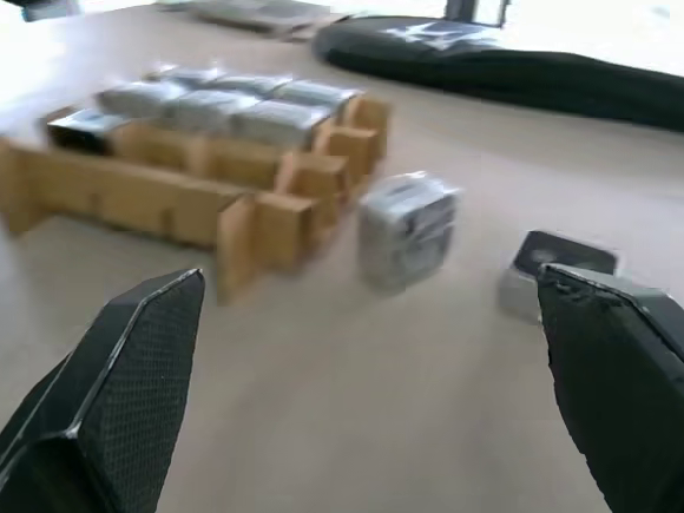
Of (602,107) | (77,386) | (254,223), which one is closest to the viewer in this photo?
(77,386)

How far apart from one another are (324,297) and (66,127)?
17.1 centimetres

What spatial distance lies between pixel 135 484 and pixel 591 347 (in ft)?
0.249

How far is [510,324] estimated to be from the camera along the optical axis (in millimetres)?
203

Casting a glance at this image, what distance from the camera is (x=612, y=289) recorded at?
7.9 centimetres

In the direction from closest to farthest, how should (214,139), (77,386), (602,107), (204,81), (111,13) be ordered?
(77,386) < (214,139) < (204,81) < (602,107) < (111,13)

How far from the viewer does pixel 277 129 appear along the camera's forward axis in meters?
0.257

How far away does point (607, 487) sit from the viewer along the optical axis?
0.247ft

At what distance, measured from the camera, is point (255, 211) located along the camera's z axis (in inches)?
7.90

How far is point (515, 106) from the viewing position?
0.427 m

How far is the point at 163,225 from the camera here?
0.744ft

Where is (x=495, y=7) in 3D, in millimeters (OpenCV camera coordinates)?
(281, -454, 842)

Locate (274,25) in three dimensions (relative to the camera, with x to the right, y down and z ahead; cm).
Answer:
(-8.7, -29.9, 58.8)

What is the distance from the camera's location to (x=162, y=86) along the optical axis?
0.294 m

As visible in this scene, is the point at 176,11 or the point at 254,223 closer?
the point at 254,223

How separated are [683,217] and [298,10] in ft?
1.831

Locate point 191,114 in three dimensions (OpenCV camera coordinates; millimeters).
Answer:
(-90, -85, 273)

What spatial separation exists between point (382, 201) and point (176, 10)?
2.354 feet

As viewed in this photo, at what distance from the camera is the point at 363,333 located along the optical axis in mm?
199

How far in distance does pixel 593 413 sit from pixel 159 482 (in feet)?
0.240

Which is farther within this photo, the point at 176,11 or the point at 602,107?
the point at 176,11

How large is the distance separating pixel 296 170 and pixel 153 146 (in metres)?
0.086

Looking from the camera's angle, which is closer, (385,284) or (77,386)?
(77,386)
